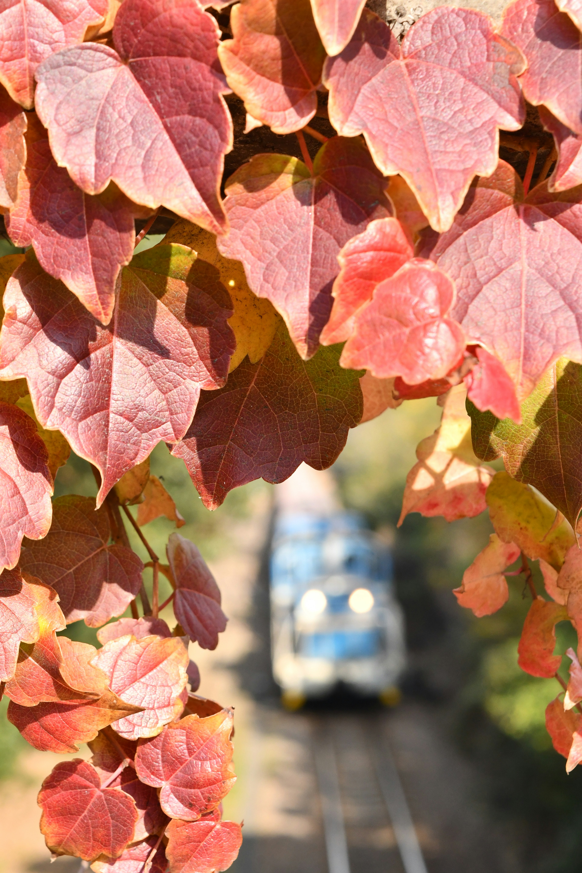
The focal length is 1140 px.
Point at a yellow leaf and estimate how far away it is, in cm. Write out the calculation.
Pixel: (245, 303)
Edge pixels: (181, 219), (266, 350)
Span in the image = √((266 - 181)² + (350 - 219)²) = 156 px
Physical span ≈ 7.7 cm
Depth = focal length · physical span / span in the image = 1140 · 7.7 / 156 = 56.3 cm
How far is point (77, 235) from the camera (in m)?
0.495
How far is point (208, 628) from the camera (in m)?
0.655
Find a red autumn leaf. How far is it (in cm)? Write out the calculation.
Pixel: (428, 101)
Edge pixels: (367, 10), (481, 174)
Span in the image = √((481 - 367)² + (174 - 10)²) = 200 px
Physical span ≈ 8.6 cm
Depth = focal length · physical span / span in the image = 1140 · 8.6 / 200 = 49.0 cm
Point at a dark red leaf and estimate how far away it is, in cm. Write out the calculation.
Pixel: (301, 228)
Edge pixels: (299, 353), (331, 139)
Span in the image = √((331 - 299)² + (353 - 139)²) = 216 px
Physical span ≈ 9.5 cm
Depth = focal length · physical span / span in the image = 1140 · 9.5 / 216 = 50.1 cm
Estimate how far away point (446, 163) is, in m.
0.481
